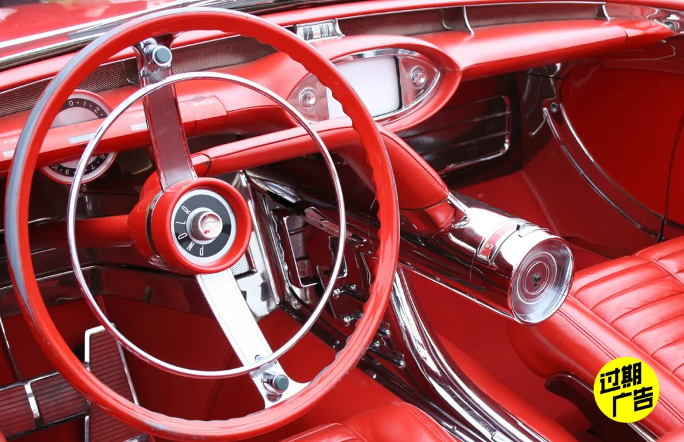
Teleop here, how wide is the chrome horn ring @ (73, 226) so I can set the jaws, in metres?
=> 0.288 m.
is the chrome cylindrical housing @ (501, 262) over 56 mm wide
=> Yes.
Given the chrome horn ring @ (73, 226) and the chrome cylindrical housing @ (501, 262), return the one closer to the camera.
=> The chrome horn ring.
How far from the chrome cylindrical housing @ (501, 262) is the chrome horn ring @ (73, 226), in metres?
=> 0.462 m.
